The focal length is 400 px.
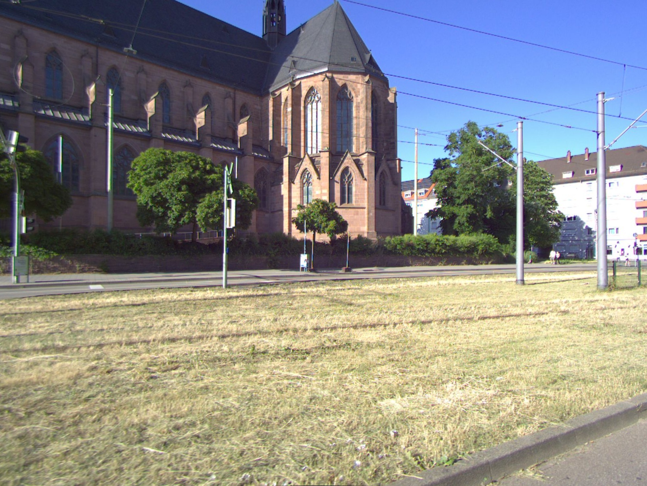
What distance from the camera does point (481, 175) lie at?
46.2 meters

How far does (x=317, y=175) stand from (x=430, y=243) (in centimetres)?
1367

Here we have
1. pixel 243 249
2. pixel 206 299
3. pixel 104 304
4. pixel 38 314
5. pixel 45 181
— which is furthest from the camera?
pixel 243 249

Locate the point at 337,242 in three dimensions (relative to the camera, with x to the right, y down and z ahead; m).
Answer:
(1.19, -0.06, 34.64)

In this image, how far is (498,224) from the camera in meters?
56.0

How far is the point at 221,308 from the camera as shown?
382 inches

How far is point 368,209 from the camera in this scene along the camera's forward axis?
42.8 meters

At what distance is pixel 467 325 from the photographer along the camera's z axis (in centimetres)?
739

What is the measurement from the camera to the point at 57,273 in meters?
21.8

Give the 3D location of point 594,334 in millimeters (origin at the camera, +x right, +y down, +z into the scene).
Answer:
(4287, 1394, 6300)

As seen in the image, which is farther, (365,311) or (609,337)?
(365,311)

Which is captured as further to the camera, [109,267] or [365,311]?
[109,267]

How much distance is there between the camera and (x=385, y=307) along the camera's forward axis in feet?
31.7

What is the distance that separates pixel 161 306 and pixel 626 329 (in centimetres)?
992

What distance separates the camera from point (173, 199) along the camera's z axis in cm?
2588

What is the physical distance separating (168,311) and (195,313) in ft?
2.56

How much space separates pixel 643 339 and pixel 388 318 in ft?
13.5

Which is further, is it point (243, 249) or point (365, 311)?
point (243, 249)

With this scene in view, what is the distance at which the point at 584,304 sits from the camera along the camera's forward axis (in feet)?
33.1

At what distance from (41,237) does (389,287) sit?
2180 cm

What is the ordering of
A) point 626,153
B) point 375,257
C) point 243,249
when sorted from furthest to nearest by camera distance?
point 626,153 > point 375,257 > point 243,249

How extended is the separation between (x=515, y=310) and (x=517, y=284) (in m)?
6.54

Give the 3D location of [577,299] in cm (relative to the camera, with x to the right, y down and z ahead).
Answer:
(699, 150, 1096)
